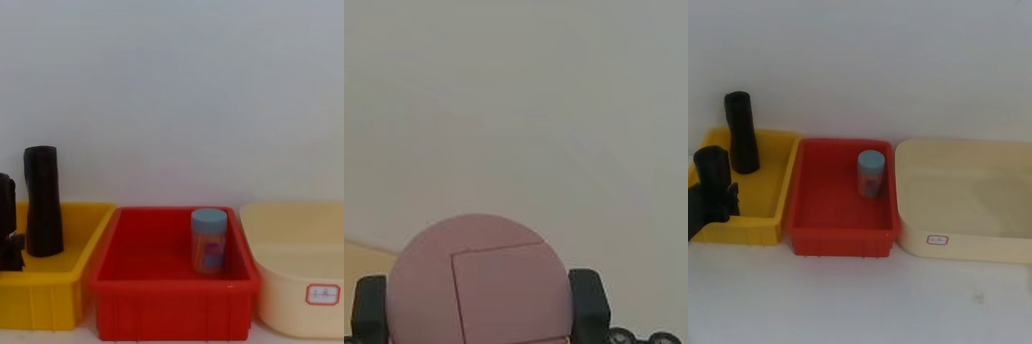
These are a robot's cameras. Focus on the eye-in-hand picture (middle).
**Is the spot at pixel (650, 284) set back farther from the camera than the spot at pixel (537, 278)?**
Yes.

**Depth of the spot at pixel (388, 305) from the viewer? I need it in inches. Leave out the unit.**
6.3

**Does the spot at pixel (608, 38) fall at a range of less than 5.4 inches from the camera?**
No.

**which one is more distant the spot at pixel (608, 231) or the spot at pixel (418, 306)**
spot at pixel (608, 231)

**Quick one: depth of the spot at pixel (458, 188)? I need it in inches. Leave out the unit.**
14.2

